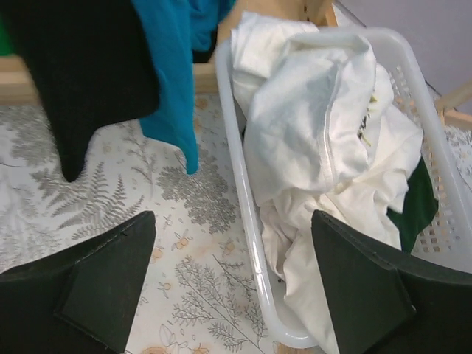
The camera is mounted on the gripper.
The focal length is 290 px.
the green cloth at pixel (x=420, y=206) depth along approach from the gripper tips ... 12.0 centimeters
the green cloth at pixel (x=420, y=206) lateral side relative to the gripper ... Right
